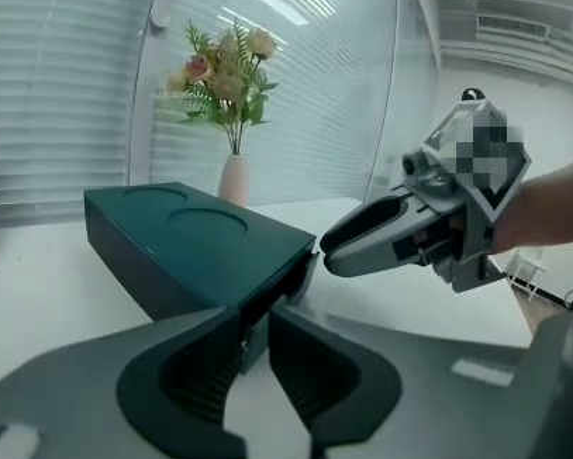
Need to know how much deeper the spot at pixel 365,230 is than the spot at pixel 213,228.

4.2 cm

Tell me which of the spot at pixel 244,249 and the spot at pixel 130,179 is more distant from the lens.

the spot at pixel 130,179

How far does the camera sit from the spot at pixel 273,393?

13.3 cm

Find the depth of the spot at pixel 448,196.

15.0 cm

Could you estimate how far the spot at pixel 165,176 is from the camera?

34.7 cm

I'm wondering how far the spot at pixel 213,228 is from the spot at pixel 448,196.

20.4 cm

